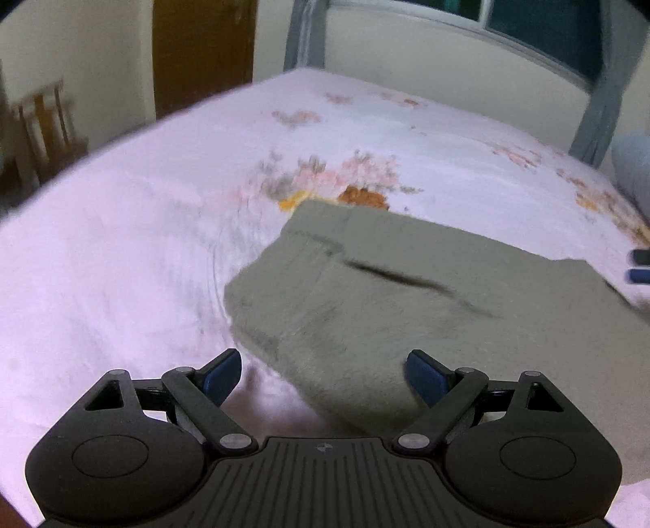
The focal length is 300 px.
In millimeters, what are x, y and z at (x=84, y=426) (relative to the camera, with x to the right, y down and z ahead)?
(-62, 37, 52)

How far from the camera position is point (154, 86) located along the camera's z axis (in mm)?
1543

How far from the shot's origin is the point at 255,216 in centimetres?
27.3

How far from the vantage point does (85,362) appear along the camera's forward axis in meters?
0.144

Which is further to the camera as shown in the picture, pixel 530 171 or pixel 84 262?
pixel 530 171

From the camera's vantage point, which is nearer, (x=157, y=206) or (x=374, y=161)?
(x=157, y=206)

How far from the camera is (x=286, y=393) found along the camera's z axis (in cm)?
15.7

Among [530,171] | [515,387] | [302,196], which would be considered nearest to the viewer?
[515,387]

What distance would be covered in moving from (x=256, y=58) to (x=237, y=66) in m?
0.129

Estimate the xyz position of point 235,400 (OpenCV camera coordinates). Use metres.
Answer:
(-0.050, 0.064, 0.151)

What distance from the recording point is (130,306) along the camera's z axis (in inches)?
7.14

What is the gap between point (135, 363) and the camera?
15.3 cm

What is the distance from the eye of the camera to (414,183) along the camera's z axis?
0.369 m

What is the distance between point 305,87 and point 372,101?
0.195 metres

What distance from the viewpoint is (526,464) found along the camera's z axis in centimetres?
4.7

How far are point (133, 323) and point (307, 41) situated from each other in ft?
5.027

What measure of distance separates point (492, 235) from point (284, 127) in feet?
1.197

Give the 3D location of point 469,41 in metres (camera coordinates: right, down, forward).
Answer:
(0.713, -1.215, 1.055)

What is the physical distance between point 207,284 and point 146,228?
0.328 ft

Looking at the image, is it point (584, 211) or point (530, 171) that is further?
point (530, 171)

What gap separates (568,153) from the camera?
1.239m

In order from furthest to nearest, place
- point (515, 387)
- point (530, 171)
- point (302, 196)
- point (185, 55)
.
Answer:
point (185, 55) → point (530, 171) → point (302, 196) → point (515, 387)

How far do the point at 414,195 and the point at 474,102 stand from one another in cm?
139.8
